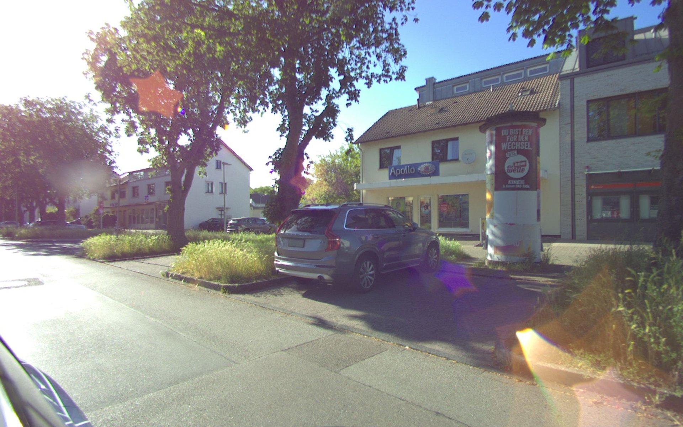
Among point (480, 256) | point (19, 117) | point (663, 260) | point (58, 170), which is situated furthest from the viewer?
point (58, 170)

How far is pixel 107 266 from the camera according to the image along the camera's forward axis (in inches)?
441

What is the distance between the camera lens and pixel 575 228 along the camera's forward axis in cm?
1612

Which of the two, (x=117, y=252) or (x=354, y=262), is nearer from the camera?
(x=354, y=262)

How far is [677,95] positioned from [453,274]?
16.8 ft

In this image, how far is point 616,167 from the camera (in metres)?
15.2

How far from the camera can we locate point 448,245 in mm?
11086

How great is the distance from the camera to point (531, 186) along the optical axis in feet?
30.3

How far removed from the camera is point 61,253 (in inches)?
601

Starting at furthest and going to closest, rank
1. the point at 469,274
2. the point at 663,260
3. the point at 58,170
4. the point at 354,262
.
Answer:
the point at 58,170 > the point at 469,274 > the point at 354,262 > the point at 663,260

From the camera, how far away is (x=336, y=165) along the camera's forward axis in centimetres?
4969

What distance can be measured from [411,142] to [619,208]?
10518 millimetres

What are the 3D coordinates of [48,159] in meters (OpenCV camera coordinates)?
(-21.43, -3.80, 26.39)

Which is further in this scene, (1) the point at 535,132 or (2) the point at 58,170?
(2) the point at 58,170

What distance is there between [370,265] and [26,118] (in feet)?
103

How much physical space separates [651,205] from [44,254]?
83.4ft

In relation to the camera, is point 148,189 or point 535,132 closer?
point 535,132

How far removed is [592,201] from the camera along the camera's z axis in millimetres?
15732

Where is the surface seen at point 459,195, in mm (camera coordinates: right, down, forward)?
(6888, -933, 19881)

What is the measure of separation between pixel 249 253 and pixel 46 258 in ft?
33.8

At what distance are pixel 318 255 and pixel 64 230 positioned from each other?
29510 millimetres

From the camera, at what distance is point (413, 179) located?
19.4 m

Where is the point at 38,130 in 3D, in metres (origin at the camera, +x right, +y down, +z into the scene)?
(-22.14, -5.92, 26.39)
